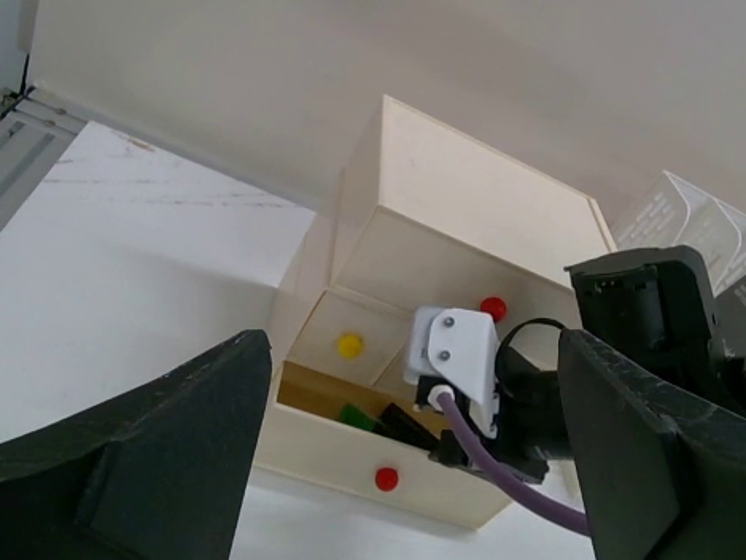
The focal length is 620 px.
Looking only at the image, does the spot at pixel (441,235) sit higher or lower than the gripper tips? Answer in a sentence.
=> The spot at pixel (441,235) is higher in the image.
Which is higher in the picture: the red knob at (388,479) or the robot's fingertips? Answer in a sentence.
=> The robot's fingertips are higher in the picture.
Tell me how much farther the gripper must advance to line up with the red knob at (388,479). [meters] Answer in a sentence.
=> The gripper's remaining advance to be level with the red knob at (388,479) is 0.102 m.
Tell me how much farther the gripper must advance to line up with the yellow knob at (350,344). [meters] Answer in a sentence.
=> The gripper's remaining advance to be level with the yellow knob at (350,344) is 0.169 m.
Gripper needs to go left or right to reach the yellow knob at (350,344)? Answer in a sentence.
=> To center on the yellow knob at (350,344), the arm must translate left.
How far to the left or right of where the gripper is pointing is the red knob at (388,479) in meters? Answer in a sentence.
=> Measured sideways from the fingers, the position of the red knob at (388,479) is 0.029 m to the left.
